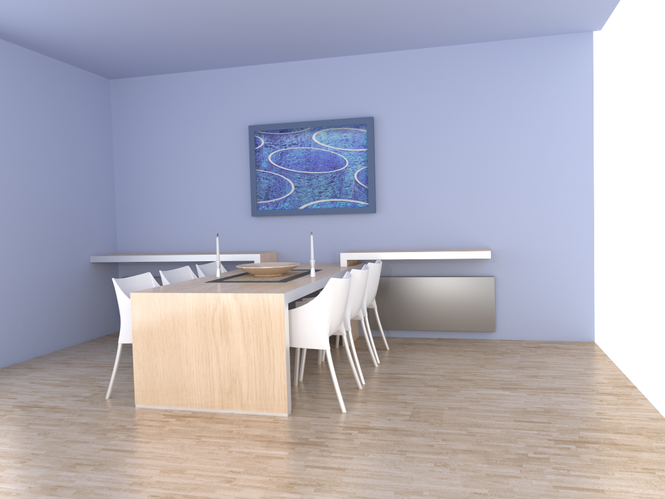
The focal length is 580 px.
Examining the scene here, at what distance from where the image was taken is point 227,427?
10.4ft

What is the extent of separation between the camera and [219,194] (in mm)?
5905

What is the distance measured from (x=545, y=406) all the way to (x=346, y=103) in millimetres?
3346

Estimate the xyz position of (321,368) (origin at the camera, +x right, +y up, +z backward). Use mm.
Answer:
(-82, -912, -4429)

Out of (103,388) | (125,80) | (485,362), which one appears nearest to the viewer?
(103,388)

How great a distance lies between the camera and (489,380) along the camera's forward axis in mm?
3973

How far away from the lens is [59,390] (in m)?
4.02

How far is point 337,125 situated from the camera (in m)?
5.49

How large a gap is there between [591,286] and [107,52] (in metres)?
4.79

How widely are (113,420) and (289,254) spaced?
8.88 feet

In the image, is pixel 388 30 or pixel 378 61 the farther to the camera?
pixel 378 61

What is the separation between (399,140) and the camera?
5.42m

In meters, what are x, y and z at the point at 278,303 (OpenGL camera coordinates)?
(-0.31, -0.31, -3.32)

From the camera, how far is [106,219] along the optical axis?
6060 millimetres

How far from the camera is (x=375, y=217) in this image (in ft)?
18.1

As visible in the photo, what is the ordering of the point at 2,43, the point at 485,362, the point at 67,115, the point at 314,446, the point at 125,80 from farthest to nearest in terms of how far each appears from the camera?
1. the point at 125,80
2. the point at 67,115
3. the point at 2,43
4. the point at 485,362
5. the point at 314,446

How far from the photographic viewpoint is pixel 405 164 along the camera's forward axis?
5.42 meters

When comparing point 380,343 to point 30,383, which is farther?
point 380,343

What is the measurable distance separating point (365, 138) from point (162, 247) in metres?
2.44

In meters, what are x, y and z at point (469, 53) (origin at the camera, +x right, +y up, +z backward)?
(1.24, 1.78, -5.22)

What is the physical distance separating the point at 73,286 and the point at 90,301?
0.30 m

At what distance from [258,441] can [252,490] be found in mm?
550

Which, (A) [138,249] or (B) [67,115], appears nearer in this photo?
(B) [67,115]
